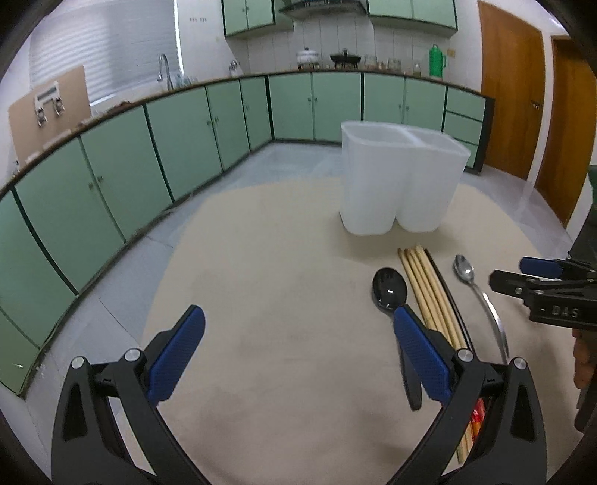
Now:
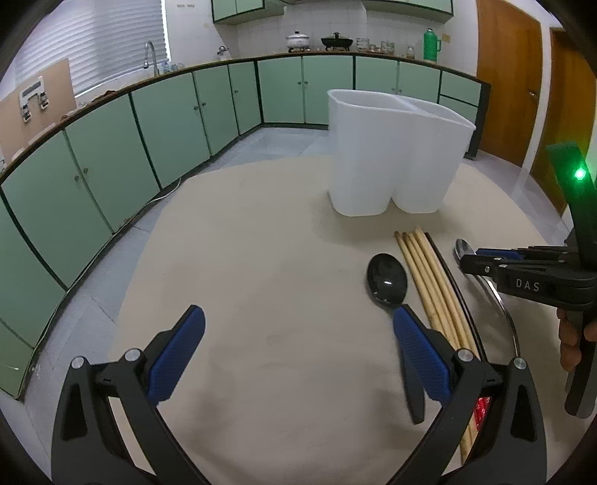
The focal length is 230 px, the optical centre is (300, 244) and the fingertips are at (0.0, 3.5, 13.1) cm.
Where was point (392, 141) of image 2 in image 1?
[396, 170]
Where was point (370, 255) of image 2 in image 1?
[375, 269]
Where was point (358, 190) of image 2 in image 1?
[366, 212]
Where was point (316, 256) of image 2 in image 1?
[328, 269]
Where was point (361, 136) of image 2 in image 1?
[370, 165]
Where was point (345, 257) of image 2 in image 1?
[352, 271]
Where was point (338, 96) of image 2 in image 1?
[350, 130]
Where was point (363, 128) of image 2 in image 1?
[372, 158]
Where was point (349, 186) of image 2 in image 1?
[358, 209]
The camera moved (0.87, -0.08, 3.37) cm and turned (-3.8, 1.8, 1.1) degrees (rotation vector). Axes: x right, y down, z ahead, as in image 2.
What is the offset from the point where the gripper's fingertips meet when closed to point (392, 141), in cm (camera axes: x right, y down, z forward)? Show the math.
Match in image 1: (396, 170)
Lens distortion: too large to triangulate
Depth ≈ 17.4 cm
Right of the camera ≈ 8.0 cm
Down from the camera ≈ -8.9 cm
Offset = (right, down, depth) − fingertips = (8.0, -8.9, 17.4) − (0.0, 3.5, 13.1) = (8.0, -12.4, 4.3) cm
Would the fingertips close on that exact spot? no
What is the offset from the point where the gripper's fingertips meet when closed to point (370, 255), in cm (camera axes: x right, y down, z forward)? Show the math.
Match in image 1: (375, 269)
Lens distortion: small
Corrected for the turn = (375, 269) rotated by (3.8, -1.8, -1.1) degrees = (367, 252)
Shift in x = 367 − 370 = -3 px, too small to triangulate
Depth ≈ 20.3 cm
Right of the camera ≈ 6.4 cm
Down from the camera ≈ 1.0 cm
Offset = (right, down, depth) − fingertips = (6.4, 1.0, 20.3) − (0.0, 3.5, 13.1) = (6.4, -2.5, 7.2) cm
Would the fingertips close on that exact spot? no
